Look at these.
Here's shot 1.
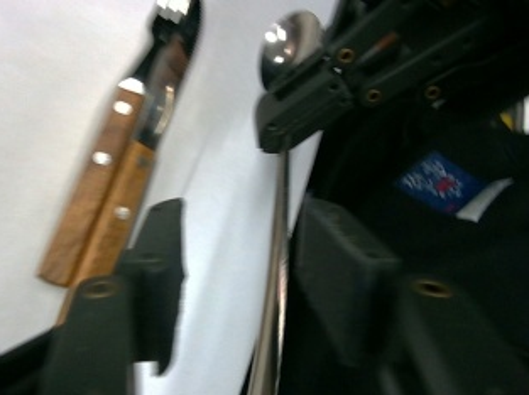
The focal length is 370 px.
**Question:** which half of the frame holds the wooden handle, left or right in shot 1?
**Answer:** Left

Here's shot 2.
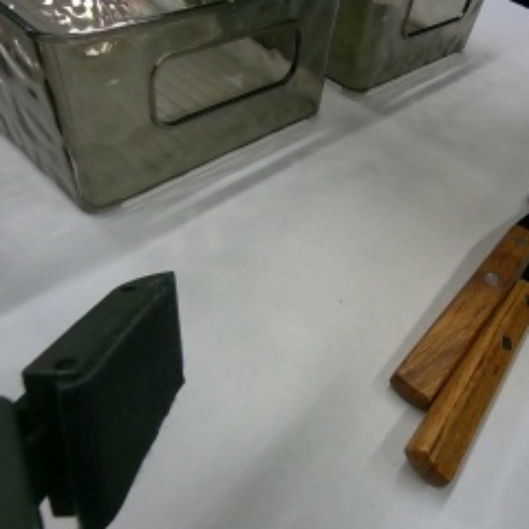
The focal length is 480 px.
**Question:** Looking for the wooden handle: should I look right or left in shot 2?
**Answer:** Right

